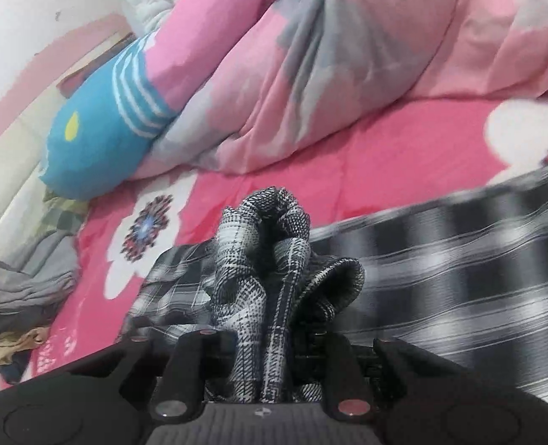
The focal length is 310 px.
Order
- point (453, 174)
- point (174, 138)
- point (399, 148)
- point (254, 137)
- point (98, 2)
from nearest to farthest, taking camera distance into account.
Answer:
1. point (453, 174)
2. point (399, 148)
3. point (254, 137)
4. point (174, 138)
5. point (98, 2)

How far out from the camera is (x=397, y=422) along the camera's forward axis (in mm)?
49

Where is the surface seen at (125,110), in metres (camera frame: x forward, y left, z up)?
(0.420, 0.226, 0.175)

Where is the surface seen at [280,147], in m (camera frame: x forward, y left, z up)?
(0.351, -0.007, 0.085)

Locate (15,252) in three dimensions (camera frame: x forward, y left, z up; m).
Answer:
(0.555, 0.614, -0.061)

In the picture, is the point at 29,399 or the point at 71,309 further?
the point at 71,309

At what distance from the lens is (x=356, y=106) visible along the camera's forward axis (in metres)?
0.311

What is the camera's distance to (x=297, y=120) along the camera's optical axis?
324mm

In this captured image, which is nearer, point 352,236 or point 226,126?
point 352,236

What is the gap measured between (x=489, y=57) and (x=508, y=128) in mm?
74

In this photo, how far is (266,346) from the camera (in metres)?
0.093

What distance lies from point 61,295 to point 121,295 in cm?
25.2

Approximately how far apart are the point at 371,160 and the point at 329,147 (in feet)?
0.212

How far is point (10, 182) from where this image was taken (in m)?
0.769

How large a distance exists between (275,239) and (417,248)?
128 millimetres

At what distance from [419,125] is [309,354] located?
274 millimetres

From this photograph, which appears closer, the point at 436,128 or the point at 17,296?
the point at 436,128

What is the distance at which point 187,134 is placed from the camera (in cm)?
42.3

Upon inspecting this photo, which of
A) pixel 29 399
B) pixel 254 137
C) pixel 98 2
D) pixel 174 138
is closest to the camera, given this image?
pixel 29 399

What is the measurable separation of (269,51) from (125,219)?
438 millimetres

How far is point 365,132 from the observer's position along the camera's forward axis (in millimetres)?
324

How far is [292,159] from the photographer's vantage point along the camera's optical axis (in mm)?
370

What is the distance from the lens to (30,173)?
2.728 feet
